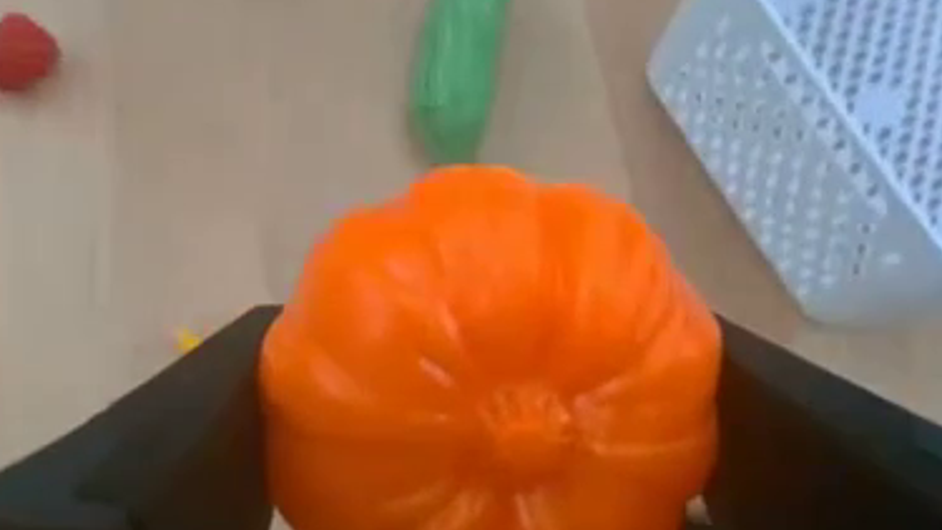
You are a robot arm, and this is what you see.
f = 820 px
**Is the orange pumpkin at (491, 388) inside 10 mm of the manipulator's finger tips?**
no

